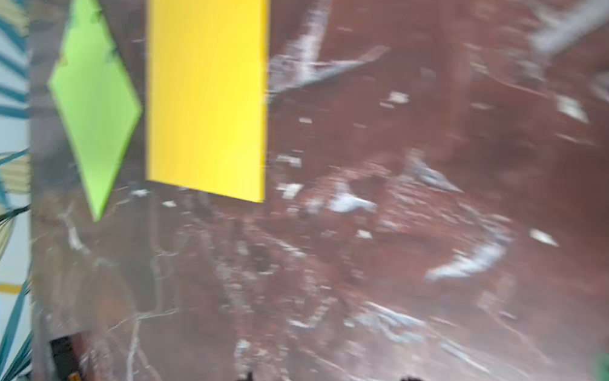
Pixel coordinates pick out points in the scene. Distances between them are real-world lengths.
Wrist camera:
line length point (405, 43) to point (450, 49)	2.1 cm.
line length point (57, 137) to point (395, 164)	51.4 cm.
line length point (46, 41) to point (11, 113)	21.6 cm.
point (57, 137) range from camera	54.1 cm.
farther object (point (450, 49) | point (11, 113))	Point (11, 113).
